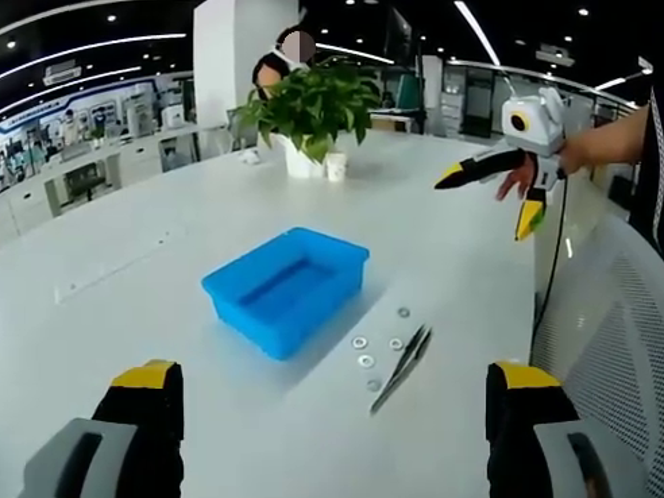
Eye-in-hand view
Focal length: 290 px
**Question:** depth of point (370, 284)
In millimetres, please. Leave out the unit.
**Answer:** 373

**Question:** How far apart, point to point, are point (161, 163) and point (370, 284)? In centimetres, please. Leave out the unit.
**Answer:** 287.0

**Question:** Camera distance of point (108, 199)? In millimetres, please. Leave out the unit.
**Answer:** 722

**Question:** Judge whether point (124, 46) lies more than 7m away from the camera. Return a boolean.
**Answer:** false

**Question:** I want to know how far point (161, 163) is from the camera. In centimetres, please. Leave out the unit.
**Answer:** 243.2

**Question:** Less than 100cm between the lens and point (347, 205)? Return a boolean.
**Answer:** true

